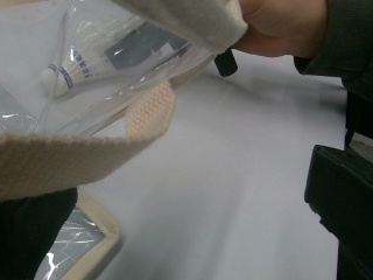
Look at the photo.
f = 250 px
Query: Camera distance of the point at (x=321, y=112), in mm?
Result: 327 millimeters
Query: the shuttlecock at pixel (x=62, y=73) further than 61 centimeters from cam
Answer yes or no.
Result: No
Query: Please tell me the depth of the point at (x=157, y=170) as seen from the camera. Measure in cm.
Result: 20.1 centimeters
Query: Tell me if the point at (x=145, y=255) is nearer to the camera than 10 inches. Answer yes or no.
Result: Yes
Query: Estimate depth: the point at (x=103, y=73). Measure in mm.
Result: 276 millimeters
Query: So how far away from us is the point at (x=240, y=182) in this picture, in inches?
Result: 8.4 inches
